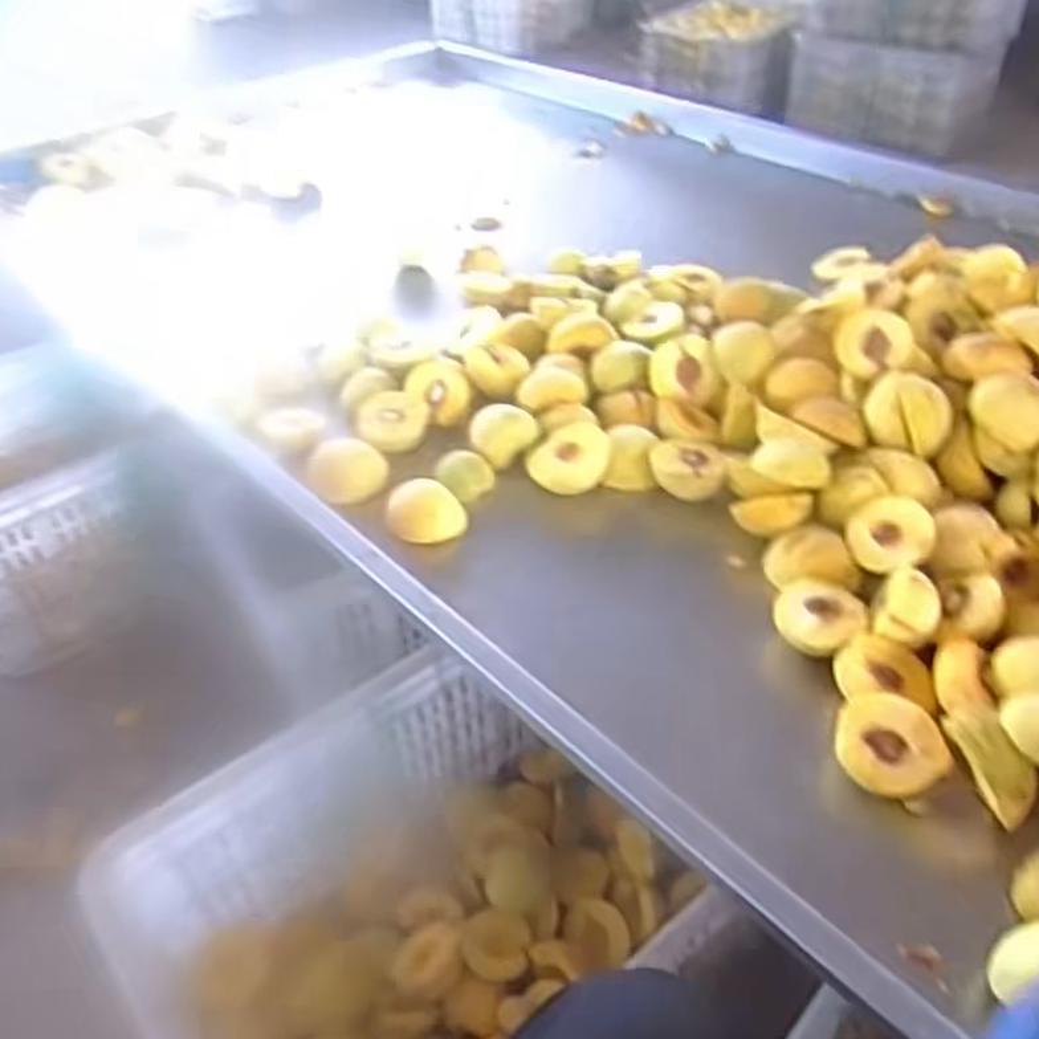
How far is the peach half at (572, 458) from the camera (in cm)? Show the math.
Opposite edges: (525, 458), (610, 458)
Physical size ≈ 8.3 cm
Apparent size = 610 − 525 = 85 px
Focal length ≈ 900 px
Distance from the camera = focal length × physical size ÷ apparent size = 900 × 8.3 ÷ 85 = 87.9 cm
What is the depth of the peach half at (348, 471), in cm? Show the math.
Opposite edges: (305, 470), (390, 470)
Physical size ≈ 8.2 cm
Apparent size = 390 − 305 = 85 px
Distance from the camera = focal length × physical size ÷ apparent size = 900 × 8.2 ÷ 85 = 86.8 cm
